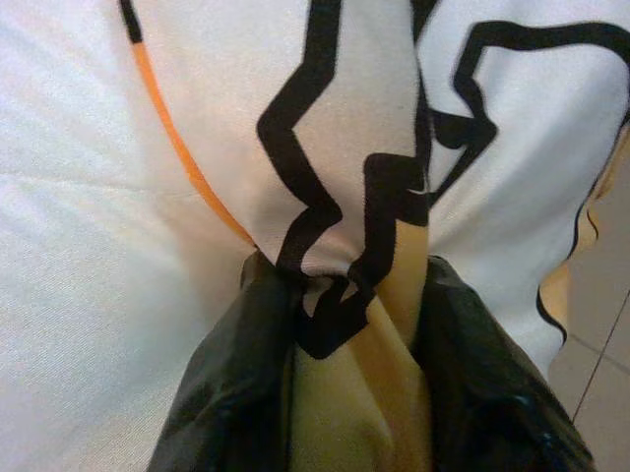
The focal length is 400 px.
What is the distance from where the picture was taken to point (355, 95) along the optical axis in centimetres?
6.5

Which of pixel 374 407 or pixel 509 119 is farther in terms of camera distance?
pixel 509 119

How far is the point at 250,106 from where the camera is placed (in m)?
0.067

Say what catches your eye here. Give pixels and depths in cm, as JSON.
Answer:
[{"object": "blanket", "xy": [345, 294], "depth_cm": 7.4}]

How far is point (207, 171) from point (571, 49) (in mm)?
87

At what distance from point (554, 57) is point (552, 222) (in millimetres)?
46

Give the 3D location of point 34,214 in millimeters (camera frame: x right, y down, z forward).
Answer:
(-60, -5, 84)

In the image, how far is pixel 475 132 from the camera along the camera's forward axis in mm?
91

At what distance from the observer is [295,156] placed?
0.221 ft

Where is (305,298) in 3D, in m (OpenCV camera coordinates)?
(-0.002, 0.012, 0.078)

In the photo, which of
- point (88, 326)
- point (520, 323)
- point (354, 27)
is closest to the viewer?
point (354, 27)

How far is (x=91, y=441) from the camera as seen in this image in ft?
0.285

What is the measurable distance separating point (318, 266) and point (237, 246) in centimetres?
2.8

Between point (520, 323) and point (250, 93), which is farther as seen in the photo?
point (520, 323)

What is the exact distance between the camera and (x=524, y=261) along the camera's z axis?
0.117 meters

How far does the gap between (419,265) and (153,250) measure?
0.059 m

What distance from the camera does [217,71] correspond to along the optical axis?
2.67 inches

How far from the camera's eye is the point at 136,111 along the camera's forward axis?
84 mm
